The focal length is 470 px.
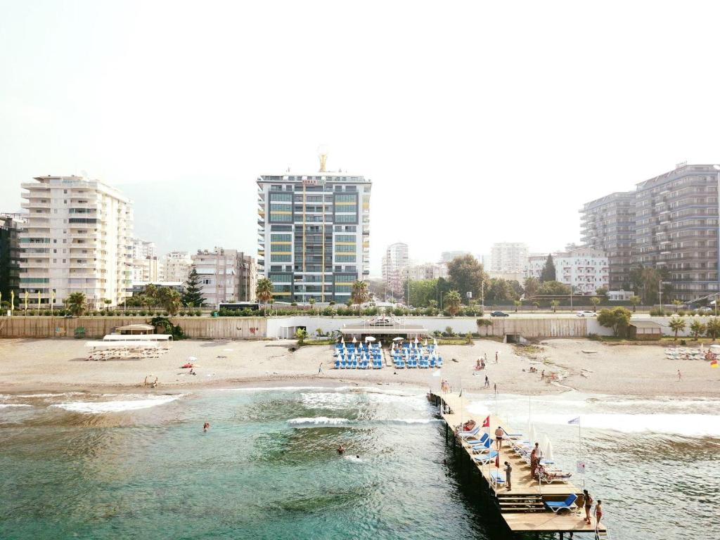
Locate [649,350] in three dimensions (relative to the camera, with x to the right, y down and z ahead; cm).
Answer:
(4086, 1137, 6575)

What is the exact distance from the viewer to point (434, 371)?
2191 inches

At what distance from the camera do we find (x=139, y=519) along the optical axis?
23547 millimetres

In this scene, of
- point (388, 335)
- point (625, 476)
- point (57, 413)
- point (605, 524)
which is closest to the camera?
point (605, 524)

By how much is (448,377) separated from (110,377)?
39.0 metres

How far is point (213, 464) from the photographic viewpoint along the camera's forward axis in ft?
98.8

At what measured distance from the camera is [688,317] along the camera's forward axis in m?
76.7

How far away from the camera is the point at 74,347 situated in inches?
2719

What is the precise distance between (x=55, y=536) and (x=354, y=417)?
73.8 ft

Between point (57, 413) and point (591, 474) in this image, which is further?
point (57, 413)

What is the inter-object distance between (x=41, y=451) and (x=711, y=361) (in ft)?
232

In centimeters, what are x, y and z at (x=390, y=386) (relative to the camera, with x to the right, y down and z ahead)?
(336, 1278, 5112)

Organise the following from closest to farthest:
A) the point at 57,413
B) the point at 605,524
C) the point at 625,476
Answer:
1. the point at 605,524
2. the point at 625,476
3. the point at 57,413

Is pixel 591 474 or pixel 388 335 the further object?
pixel 388 335

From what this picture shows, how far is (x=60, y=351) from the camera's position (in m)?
67.1

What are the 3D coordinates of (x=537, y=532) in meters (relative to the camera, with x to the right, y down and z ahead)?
(8.19, 12.11, 21.47)

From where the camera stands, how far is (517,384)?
5016 cm

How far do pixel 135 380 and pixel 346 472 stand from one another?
3379 cm

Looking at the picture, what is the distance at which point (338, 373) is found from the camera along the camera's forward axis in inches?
2226

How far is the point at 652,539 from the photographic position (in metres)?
21.6

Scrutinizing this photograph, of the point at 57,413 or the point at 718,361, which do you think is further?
the point at 718,361

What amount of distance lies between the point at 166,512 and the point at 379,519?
1103 centimetres

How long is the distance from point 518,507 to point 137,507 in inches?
771
